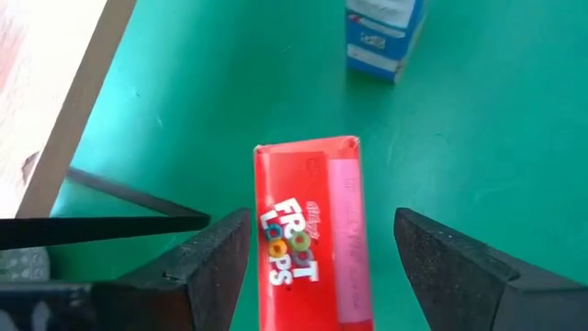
the depth move for the blue carton at [382, 21] to reach the red cereal box at [313, 277], relative to the camera, is closer
The blue carton at [382, 21] is, relative to the gripper in this image, on the right.
Vertical direction of the red cereal box at [313, 277] from the blue carton at [382, 21] in the frame: down
